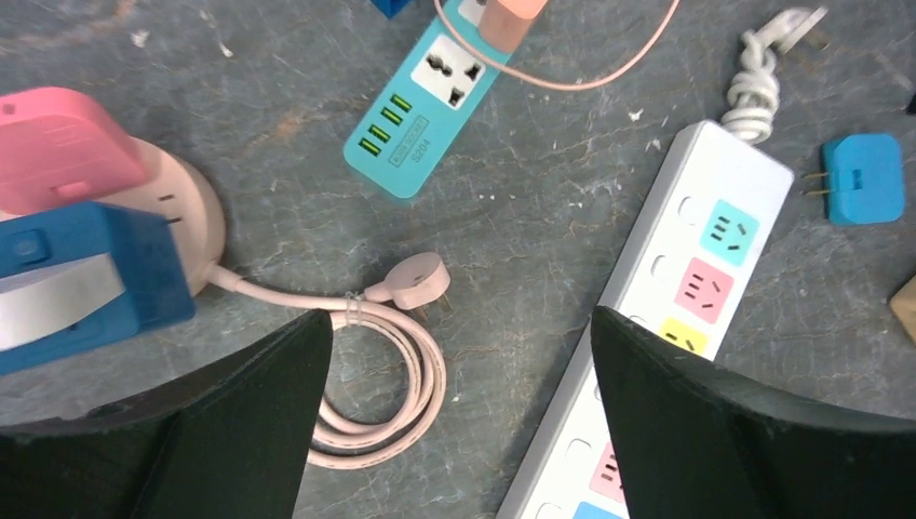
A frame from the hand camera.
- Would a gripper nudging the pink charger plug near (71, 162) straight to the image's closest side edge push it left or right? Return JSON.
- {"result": "left"}
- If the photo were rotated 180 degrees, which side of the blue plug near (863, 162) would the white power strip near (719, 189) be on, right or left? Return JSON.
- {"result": "right"}
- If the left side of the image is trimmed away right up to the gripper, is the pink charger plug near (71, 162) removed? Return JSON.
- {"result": "yes"}
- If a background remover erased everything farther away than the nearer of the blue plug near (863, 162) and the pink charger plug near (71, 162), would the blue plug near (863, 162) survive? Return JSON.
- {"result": "no"}
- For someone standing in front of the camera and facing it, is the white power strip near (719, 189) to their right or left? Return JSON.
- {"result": "left"}
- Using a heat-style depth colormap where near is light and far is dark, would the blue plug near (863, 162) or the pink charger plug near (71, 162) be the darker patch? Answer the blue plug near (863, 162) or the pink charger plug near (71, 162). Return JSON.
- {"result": "the blue plug"}
